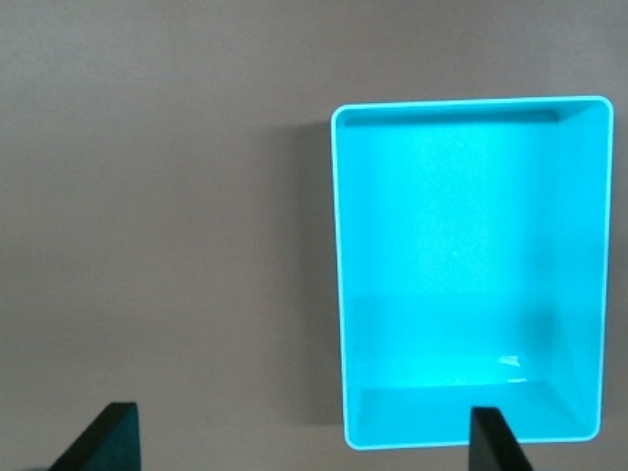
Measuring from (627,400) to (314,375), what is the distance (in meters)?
0.352

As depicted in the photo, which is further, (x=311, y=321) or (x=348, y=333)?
(x=311, y=321)

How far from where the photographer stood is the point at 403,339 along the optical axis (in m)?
0.619

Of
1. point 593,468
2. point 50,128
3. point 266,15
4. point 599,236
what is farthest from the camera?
point 593,468

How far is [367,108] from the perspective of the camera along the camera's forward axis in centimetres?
47.0

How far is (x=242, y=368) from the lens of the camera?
0.635 meters

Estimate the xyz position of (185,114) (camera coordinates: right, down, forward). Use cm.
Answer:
(-13.1, -12.4, 57.8)

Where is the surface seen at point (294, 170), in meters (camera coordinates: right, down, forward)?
(-0.020, -0.067, 0.584)

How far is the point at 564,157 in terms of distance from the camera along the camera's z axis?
0.548 meters

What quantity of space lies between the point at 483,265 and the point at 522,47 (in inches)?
8.97

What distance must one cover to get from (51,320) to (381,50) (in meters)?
0.459

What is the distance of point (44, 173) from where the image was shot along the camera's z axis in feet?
1.970

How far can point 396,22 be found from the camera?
1.788ft

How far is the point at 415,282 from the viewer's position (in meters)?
0.604

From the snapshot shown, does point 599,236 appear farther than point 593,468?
No

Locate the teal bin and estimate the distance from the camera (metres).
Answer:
(471, 271), 0.597 metres

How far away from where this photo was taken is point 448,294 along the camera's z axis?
60.4 centimetres

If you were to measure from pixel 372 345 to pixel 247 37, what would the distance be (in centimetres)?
35.1
